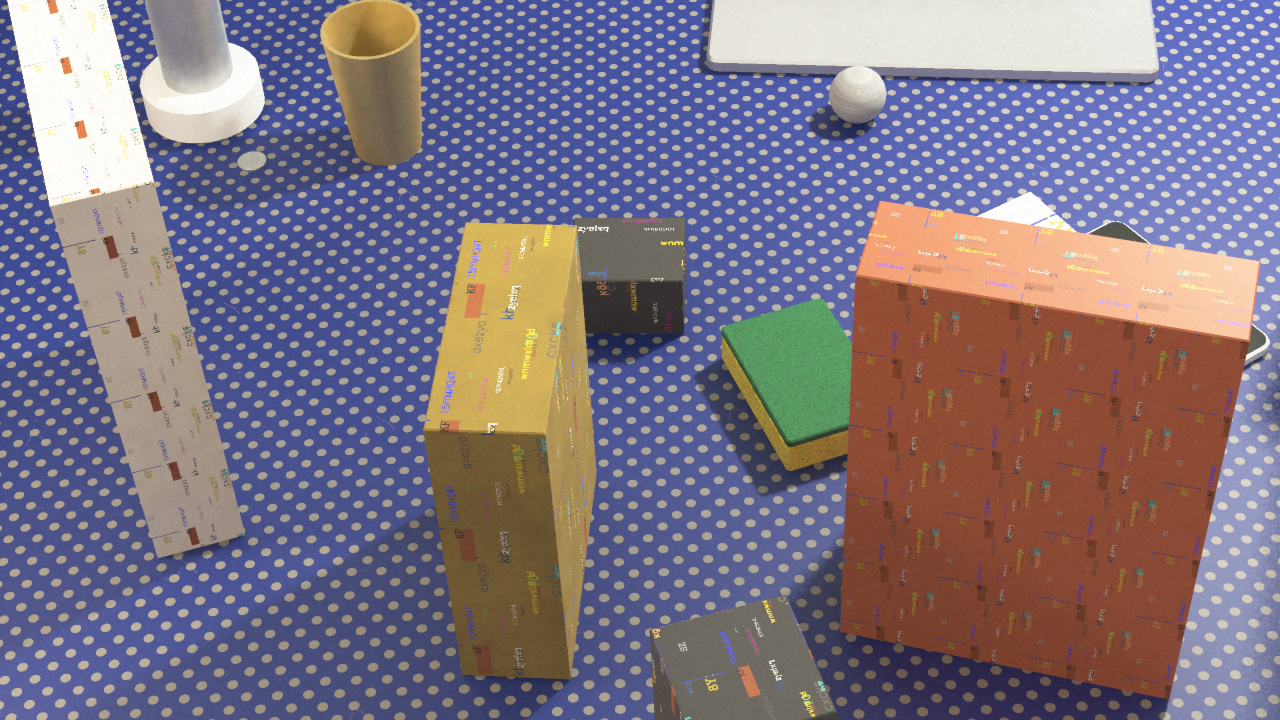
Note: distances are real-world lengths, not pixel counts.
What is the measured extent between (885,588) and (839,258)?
330 millimetres

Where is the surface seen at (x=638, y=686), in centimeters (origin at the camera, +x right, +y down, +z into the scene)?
(-0.1, 18.6, 125.0)

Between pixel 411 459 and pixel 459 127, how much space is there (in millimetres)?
328

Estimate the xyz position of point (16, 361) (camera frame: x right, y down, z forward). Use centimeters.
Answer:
(-41.5, 0.1, 145.6)

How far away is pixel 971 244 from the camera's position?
3.546 ft

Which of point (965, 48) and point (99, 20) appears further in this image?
point (965, 48)

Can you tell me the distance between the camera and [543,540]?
1167mm

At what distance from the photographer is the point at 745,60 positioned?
5.362 feet

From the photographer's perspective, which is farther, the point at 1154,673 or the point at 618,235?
the point at 618,235

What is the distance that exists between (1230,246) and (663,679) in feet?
2.13

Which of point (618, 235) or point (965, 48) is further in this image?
point (965, 48)

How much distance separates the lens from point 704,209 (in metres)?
1.54

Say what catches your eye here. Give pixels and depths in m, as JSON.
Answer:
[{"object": "box", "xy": [1036, 441], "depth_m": 1.114}]

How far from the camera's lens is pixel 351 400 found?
141.8cm

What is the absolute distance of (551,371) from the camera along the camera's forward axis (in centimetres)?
113.7

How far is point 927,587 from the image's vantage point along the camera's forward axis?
4.001ft

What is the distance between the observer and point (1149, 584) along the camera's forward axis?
116.5 cm

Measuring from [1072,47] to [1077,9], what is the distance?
0.05 meters
